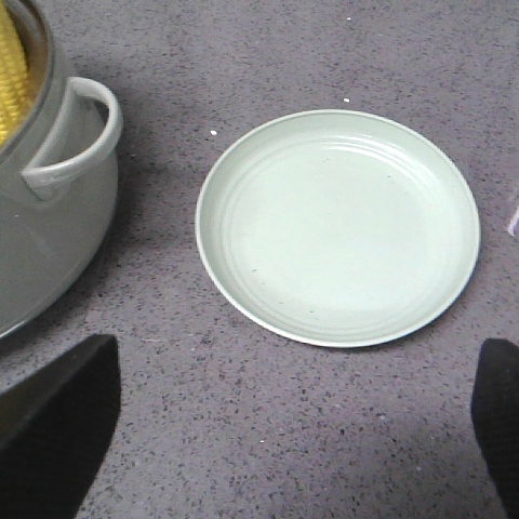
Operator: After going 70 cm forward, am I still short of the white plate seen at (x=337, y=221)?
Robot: no
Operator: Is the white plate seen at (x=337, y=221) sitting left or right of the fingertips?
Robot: right
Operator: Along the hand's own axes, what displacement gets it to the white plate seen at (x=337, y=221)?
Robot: 2.8 cm right / 5.6 cm down / 27.4 cm forward
